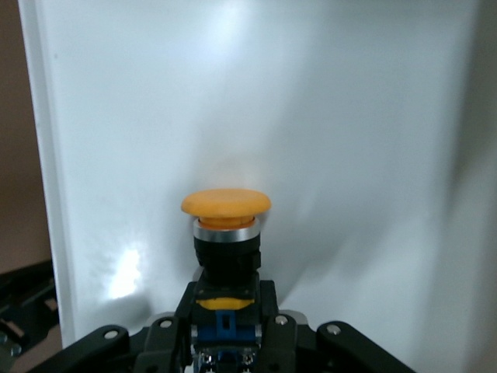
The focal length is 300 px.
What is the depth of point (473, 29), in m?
0.135
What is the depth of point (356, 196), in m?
0.152
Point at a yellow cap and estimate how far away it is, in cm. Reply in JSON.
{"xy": [221, 209], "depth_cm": 13.0}
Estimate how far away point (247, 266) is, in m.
0.134
